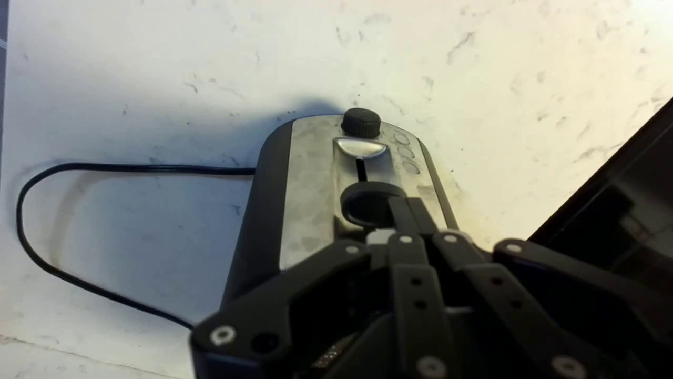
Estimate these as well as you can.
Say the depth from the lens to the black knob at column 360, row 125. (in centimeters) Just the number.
27.0

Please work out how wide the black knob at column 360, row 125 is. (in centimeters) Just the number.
2.6

